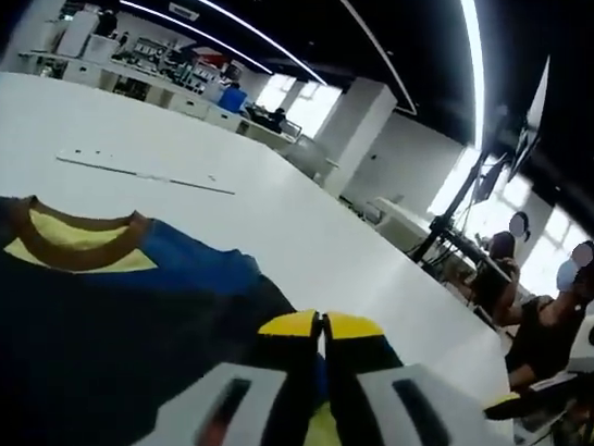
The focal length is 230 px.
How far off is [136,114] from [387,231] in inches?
89.02

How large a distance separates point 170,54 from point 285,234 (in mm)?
6111

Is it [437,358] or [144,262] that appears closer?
[144,262]

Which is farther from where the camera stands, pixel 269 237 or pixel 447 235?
pixel 447 235

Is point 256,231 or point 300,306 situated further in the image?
point 256,231

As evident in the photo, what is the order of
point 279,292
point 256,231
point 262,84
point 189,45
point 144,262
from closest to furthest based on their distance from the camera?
point 144,262 → point 279,292 → point 256,231 → point 189,45 → point 262,84

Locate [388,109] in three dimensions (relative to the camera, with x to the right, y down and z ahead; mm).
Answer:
(1846, -2331, 4013)

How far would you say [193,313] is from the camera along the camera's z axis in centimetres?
13.3

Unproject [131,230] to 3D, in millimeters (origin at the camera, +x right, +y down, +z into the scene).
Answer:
(-139, 7, 155)

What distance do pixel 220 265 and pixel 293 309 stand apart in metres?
0.074

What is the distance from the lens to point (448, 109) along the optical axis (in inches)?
124.37

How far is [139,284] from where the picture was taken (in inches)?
4.93

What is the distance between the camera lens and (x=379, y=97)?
368.1cm

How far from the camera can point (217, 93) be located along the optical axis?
2.215 m

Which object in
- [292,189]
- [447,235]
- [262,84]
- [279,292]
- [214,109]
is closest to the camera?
[279,292]

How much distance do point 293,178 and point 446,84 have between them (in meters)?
3.604

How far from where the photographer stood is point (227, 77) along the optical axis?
4210 millimetres

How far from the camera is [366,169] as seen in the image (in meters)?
4.853

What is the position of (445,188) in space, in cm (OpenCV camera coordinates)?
(294.4, -66.8, 384.7)

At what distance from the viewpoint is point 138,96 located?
3.145 m

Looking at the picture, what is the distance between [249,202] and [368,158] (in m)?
4.999

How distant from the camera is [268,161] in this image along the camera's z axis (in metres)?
0.724

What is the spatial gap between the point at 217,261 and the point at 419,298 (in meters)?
0.349
